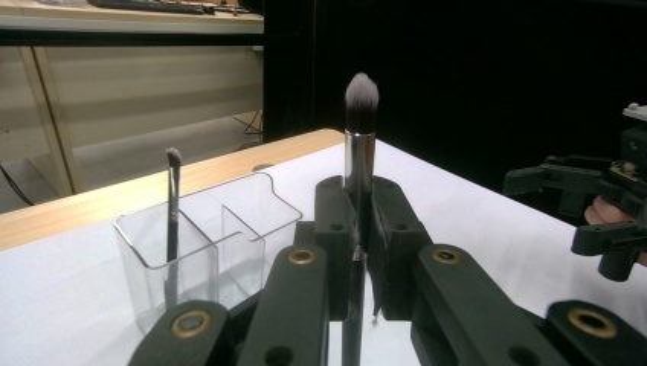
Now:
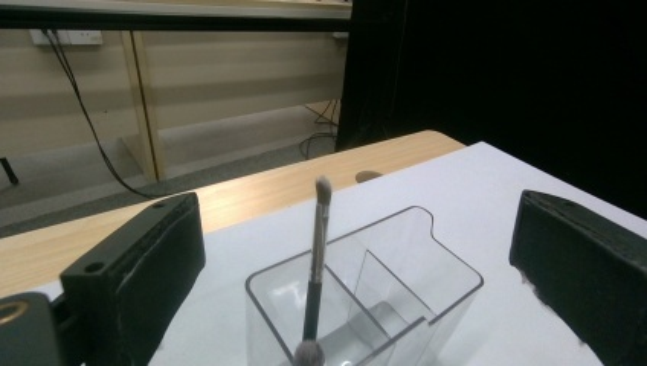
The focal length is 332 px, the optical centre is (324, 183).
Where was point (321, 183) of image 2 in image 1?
[171, 153]
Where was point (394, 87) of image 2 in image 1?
[312, 95]
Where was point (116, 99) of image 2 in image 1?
[20, 118]
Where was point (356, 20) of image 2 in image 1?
[269, 34]
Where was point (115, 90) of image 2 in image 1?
[17, 108]
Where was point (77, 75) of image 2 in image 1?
out of view
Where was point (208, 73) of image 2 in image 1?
[124, 88]
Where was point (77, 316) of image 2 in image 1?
on the gripper
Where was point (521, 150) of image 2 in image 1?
[418, 144]
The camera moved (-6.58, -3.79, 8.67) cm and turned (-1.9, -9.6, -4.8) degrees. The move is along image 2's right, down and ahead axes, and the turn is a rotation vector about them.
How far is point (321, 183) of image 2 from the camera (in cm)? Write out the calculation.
Same point in image 1: (171, 153)
Lens distortion: small
With the camera's turn undone = (171, 153) rotated by (1.9, 9.6, 4.8) degrees = (237, 134)
Disparity in x = 237 − 321 = -84 px
Pixels from centre = 237 − 324 = -87 px
Depth = (focal length × move right − pixels from centre × move ahead) ÷ disparity = (332 × (-6.58) − (-87) × 8.67) ÷ (-84) = (-2184.56 − (-754.29)) ÷ (-84) = -1430.27 ÷ (-84) = 17.0 cm
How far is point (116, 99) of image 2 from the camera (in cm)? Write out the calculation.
Same point in image 1: (20, 118)
Lens distortion: small
With the camera's turn undone = (20, 118) rotated by (1.9, 9.6, 4.8) degrees = (113, 95)
Disparity in y = 95 − 99 = -4 px, too small to triangulate
Depth ≈ 116.2 cm
